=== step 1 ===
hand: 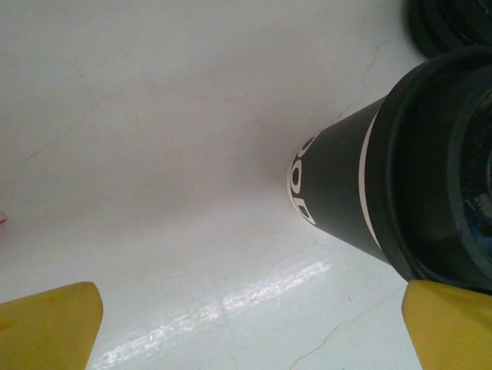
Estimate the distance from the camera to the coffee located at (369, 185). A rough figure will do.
4 inches

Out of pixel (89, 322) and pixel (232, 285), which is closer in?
pixel (89, 322)

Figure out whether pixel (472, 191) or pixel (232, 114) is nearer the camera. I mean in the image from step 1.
pixel (472, 191)

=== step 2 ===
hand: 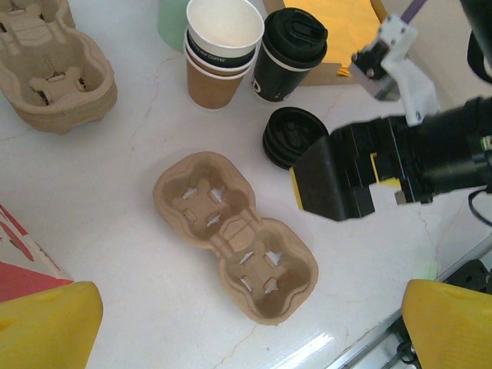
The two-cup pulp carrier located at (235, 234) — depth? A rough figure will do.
13 inches

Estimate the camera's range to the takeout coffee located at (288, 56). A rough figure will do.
15 inches

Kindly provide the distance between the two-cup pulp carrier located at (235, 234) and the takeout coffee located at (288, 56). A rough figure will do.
9 inches

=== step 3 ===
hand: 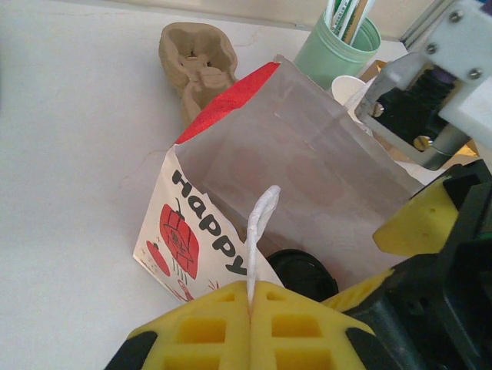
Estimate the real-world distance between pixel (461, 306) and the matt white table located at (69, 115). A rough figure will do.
18 inches

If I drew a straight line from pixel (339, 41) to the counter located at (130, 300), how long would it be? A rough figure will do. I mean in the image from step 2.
20 inches

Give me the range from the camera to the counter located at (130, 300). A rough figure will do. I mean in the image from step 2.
13 inches

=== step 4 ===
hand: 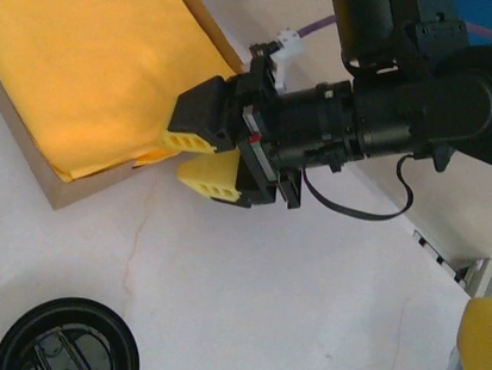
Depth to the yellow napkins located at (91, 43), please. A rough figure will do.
16 inches

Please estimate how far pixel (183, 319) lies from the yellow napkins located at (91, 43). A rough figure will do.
10 inches

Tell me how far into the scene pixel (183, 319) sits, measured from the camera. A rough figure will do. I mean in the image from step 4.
15 inches

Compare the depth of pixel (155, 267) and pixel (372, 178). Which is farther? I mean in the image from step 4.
pixel (372, 178)

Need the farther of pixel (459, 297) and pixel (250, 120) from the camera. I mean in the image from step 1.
pixel (250, 120)

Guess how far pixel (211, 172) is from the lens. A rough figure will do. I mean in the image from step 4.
15 inches

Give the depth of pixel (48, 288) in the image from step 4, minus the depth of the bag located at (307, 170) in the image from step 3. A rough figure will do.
3 inches

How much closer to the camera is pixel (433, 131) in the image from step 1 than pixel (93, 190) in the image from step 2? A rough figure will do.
11 inches

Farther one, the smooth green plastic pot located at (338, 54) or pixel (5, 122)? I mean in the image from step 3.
the smooth green plastic pot located at (338, 54)

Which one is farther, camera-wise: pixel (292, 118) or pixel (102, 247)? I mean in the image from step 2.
pixel (292, 118)

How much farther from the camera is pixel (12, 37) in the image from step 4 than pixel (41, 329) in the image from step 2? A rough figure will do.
11 inches

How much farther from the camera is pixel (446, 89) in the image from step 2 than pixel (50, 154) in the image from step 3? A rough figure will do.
9 inches

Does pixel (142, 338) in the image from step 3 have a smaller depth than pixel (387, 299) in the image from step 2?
yes

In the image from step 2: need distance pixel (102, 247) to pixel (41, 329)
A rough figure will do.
12 inches

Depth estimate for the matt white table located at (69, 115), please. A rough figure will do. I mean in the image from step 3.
16 inches

